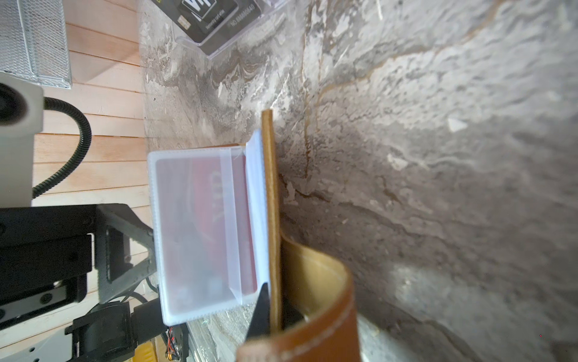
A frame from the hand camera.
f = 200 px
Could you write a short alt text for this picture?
A translucent plastic box and a tan item with pale stitching on a grey marbled surface, with robot parts at the left.

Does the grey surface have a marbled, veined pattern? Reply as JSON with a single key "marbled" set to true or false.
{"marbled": true}

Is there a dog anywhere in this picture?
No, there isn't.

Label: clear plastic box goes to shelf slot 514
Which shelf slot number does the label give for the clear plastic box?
Slot 514

please estimate depth for the point at pixel [212, 204]
approximately 4.5 inches

Please report the left/right offset of the point at pixel [212, 204] from the gripper.
left: 1.3 inches

